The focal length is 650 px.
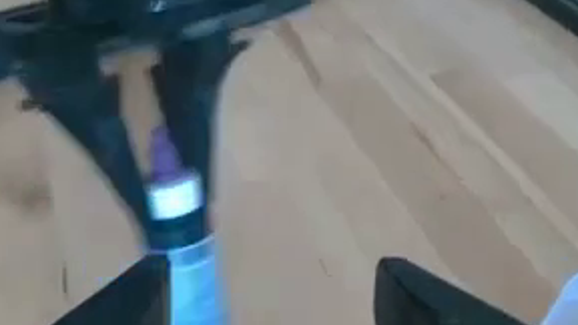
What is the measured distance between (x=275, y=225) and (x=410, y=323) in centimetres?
36.9

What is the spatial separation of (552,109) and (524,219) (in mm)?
128

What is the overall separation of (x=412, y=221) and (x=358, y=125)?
0.355ft

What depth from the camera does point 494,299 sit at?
0.410 meters

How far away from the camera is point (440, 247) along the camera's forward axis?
1.445 feet

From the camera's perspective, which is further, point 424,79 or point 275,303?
point 424,79

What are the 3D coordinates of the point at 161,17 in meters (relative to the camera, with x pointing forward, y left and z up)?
(0.253, 0.051, 0.057)

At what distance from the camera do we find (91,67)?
256 millimetres

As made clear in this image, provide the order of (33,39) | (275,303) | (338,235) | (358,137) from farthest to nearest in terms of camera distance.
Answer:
(358,137) > (338,235) > (275,303) > (33,39)

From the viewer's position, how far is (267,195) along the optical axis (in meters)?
0.479

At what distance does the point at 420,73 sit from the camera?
58.4 centimetres

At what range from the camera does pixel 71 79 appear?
25.1 centimetres

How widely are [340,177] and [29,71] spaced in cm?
28.6

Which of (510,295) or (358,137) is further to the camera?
(358,137)

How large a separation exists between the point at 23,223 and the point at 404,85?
334 millimetres

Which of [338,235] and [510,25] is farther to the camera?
[510,25]

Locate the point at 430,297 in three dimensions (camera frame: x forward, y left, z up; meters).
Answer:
(0.089, -0.019, -0.018)

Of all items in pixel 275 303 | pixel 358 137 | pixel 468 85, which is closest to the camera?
pixel 275 303

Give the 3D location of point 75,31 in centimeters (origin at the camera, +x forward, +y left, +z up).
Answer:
(25.7, 8.7, 5.4)

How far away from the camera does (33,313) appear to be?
15.83 inches

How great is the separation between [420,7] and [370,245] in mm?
315

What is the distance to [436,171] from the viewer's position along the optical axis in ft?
1.619

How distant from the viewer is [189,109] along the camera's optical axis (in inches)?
11.59
